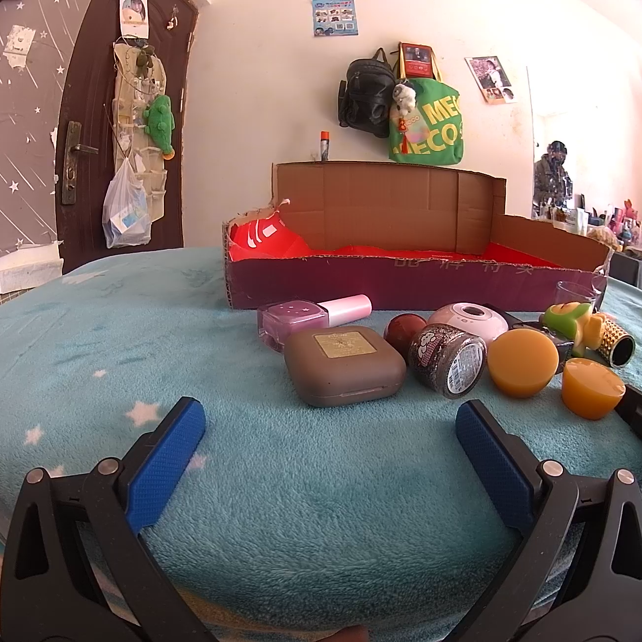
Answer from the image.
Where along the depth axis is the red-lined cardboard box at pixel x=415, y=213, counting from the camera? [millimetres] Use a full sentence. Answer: The red-lined cardboard box at pixel x=415, y=213 is at a depth of 444 millimetres.
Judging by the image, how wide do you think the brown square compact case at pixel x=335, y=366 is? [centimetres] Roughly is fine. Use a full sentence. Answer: To fit around the brown square compact case at pixel x=335, y=366, the fingers should spread 5 centimetres.
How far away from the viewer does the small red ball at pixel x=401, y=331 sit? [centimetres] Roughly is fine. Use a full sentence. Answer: The distance between the lens and the small red ball at pixel x=401, y=331 is 15 centimetres.
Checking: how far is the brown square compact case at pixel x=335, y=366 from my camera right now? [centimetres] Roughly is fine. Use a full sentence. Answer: Seen from the camera, the brown square compact case at pixel x=335, y=366 lies at a depth of 12 centimetres.
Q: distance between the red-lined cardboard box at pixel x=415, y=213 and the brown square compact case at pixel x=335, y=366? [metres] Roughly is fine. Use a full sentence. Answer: The vector from the red-lined cardboard box at pixel x=415, y=213 to the brown square compact case at pixel x=335, y=366 has a length of 0.39 metres.
